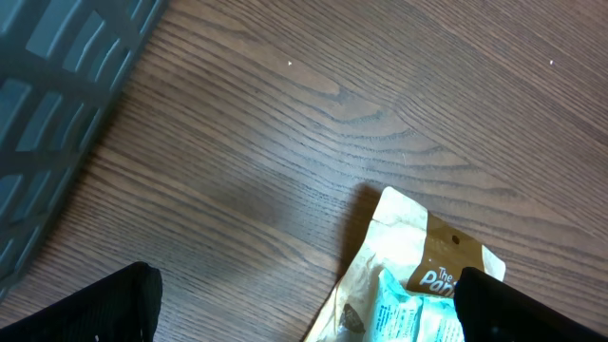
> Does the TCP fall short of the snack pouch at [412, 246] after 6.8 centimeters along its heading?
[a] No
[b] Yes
b
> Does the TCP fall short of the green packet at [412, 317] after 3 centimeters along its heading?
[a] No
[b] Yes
b
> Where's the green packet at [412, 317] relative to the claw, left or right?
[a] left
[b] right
b
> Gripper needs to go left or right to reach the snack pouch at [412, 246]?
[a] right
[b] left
a
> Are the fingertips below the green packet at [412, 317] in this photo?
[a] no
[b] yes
a
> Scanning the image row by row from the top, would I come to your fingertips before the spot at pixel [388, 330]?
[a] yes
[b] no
a
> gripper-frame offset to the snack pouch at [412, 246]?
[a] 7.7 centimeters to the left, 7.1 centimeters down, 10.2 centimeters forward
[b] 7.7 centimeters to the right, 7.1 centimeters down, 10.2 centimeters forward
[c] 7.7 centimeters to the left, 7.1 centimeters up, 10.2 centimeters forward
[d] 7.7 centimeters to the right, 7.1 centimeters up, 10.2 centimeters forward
b
